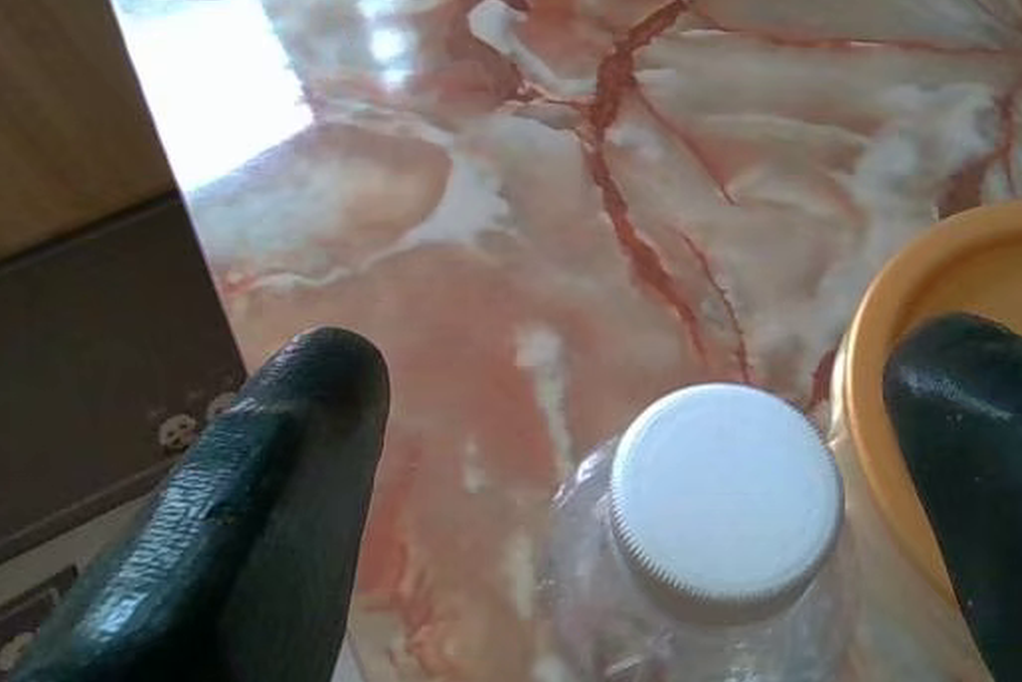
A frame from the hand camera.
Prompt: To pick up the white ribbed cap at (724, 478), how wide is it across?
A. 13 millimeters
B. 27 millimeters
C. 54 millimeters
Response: B

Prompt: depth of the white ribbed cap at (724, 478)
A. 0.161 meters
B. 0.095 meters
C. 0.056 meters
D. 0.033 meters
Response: B

